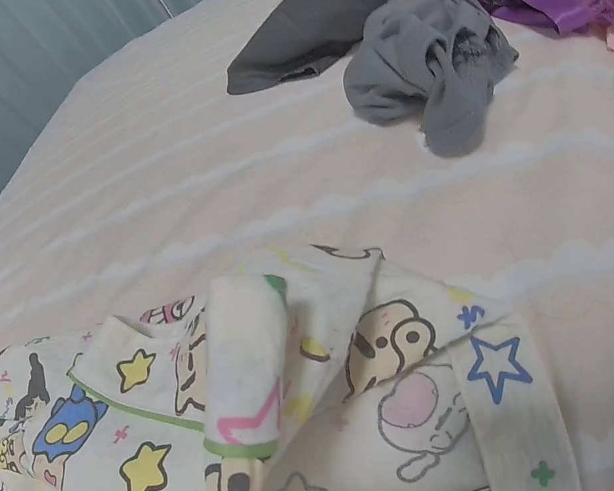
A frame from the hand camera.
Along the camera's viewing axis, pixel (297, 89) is 327 mm out.
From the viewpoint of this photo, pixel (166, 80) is 518 mm away.
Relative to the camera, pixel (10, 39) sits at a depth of 1074 mm.
